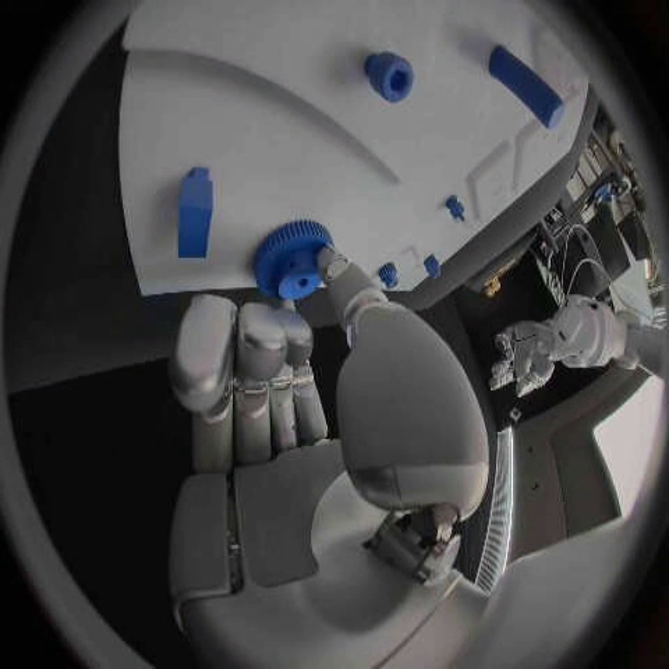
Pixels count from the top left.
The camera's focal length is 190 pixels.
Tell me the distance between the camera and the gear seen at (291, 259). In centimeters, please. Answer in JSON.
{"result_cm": 11.6}
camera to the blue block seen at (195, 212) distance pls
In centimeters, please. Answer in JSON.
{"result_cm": 5.1}
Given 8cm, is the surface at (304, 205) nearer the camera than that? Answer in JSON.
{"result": false}
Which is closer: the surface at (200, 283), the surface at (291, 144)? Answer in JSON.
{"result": "surface at (291, 144)"}
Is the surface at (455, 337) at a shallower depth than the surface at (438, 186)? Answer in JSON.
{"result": false}
